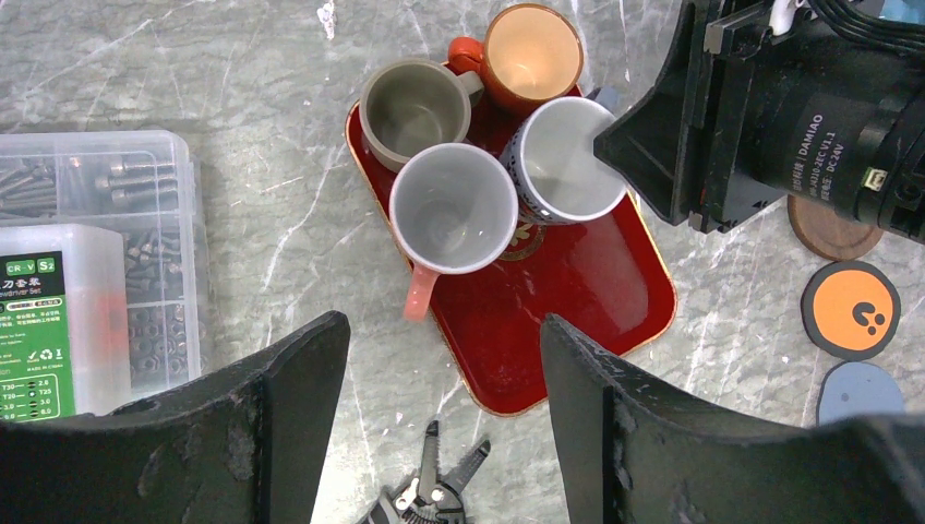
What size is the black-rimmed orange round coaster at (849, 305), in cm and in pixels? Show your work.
Real size ≈ 8.2 cm
Edge pixels: (829, 352), (872, 267)
Size in pixels = √((872 - 829)² + (352 - 267)²) = 95 px
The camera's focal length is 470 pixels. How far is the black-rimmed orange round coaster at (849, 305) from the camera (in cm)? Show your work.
Depth = focal length · real size / size in pixels = 470 · 8.2 / 95 = 40.6 cm
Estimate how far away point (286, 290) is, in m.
0.320
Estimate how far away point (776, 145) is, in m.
0.169
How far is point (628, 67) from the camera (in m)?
0.368
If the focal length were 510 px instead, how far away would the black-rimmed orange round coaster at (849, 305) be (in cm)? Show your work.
Depth = focal length · real size / size in pixels = 510 · 8.2 / 95 = 44.0 cm
